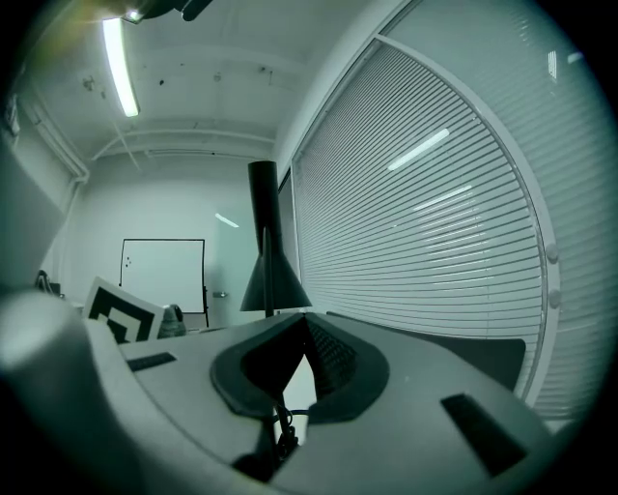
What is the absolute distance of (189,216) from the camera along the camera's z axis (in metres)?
1.68

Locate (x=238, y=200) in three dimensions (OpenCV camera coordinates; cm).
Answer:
(-105.7, -66.2, 197.4)

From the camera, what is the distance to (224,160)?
6.627 feet

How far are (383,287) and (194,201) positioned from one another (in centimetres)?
243.0

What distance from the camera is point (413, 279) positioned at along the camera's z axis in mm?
392

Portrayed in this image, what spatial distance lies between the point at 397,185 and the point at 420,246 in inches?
8.67

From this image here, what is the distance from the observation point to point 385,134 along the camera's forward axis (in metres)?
0.45

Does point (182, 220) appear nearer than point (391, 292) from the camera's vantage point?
No

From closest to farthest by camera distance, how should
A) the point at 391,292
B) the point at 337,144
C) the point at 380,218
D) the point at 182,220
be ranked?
the point at 391,292 < the point at 380,218 < the point at 337,144 < the point at 182,220

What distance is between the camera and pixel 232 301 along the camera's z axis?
5.556 ft

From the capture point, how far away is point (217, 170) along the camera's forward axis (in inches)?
76.51

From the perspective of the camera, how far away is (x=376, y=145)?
1.648 feet

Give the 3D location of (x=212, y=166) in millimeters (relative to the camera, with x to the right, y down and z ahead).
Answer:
(-1554, -1265, 1924)

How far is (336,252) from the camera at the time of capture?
0.74m

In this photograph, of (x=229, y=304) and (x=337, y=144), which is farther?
(x=229, y=304)

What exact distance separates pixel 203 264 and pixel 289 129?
1799mm

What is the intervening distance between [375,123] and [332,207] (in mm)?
455
